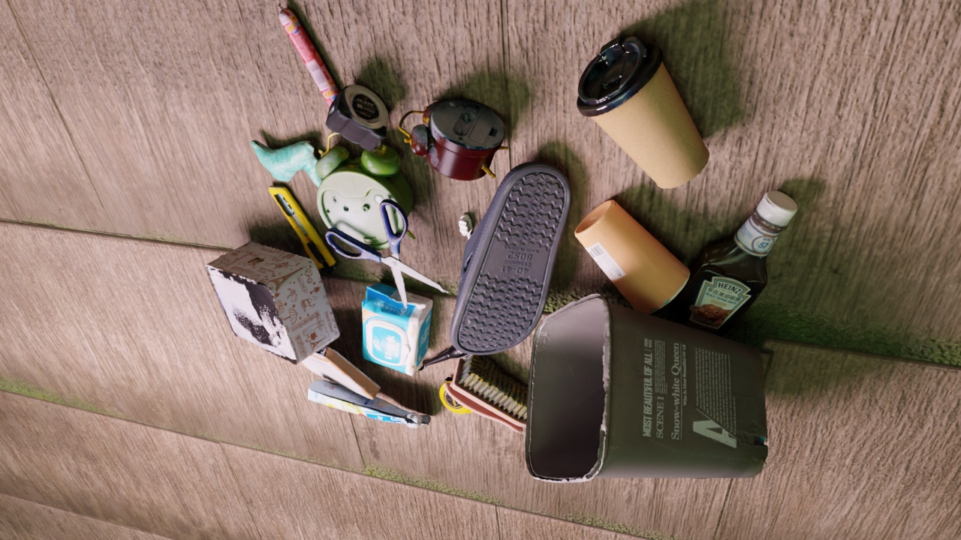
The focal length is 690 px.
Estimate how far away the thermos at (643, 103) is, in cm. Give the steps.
Opposite edges: (595, 56), (707, 163)
Physical span across the line of sight ≈ 15.2 cm
Span in the image = √((707 − 595)² + (163 − 56)²) = 155 px
Distance from the camera = focal length × physical span / span in the image = 690 × 15.2 / 155 = 67.7 cm
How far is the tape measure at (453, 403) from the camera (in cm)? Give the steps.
Opposite edges: (445, 378), (466, 414)
Physical span across the line of sight ≈ 6.4 cm
Span in the image = √((466 − 445)² + (414 − 378)²) = 42 px
Distance from the camera = focal length × physical span / span in the image = 690 × 6.4 / 42 = 105.1 cm
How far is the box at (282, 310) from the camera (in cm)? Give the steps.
Opposite edges: (206, 265), (379, 392)
Physical span across the line of sight ≈ 31.1 cm
Span in the image = √((379 − 206)² + (392 − 265)²) = 215 px
Distance from the camera = focal length × physical span / span in the image = 690 × 31.1 / 215 = 99.8 cm
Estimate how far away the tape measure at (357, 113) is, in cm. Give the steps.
Opposite edges: (330, 104), (386, 134)
Physical span across the line of sight ≈ 7.2 cm
Span in the image = √((386 − 330)² + (134 − 104)²) = 64 px
Distance from the camera = focal length × physical span / span in the image = 690 × 7.2 / 64 = 77.6 cm
